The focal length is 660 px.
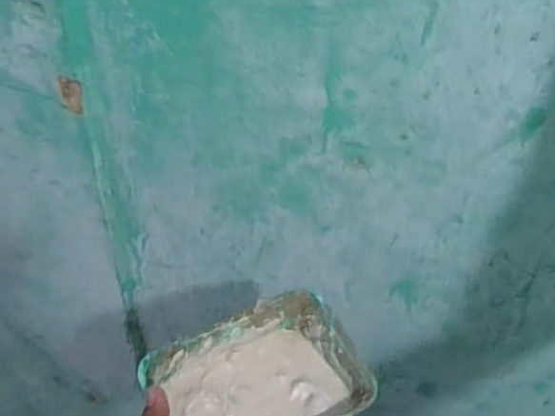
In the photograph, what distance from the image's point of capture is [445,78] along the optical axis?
0.48 metres

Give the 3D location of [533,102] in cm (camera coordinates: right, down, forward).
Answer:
(18.7, -7.7, 47.6)

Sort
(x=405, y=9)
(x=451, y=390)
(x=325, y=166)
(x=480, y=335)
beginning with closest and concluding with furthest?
(x=405, y=9) < (x=325, y=166) < (x=480, y=335) < (x=451, y=390)

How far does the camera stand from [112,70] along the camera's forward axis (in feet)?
1.81

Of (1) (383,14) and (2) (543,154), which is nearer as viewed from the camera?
(1) (383,14)

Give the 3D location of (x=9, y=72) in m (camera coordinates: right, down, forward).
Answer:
(-0.231, -0.116, 0.568)

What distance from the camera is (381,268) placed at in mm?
674

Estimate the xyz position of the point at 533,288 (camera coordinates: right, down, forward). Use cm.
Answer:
(24.9, 7.8, 63.5)

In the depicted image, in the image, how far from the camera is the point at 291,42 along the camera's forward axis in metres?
0.49

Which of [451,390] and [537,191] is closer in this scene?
[537,191]

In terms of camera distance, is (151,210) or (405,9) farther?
(151,210)

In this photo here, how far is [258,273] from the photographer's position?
0.73m

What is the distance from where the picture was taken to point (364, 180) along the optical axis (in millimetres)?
581

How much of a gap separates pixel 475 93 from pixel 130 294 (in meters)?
0.52

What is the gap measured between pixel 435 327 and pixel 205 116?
0.36 m

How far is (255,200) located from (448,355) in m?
0.31

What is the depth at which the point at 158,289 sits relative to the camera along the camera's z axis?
2.677 ft

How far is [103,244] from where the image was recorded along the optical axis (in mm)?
755

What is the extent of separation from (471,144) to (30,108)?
1.278 feet

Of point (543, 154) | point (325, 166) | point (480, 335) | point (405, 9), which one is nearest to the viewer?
point (405, 9)

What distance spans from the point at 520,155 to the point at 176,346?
311mm

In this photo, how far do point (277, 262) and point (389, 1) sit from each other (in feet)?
1.10

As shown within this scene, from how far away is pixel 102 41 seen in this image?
1.727 feet
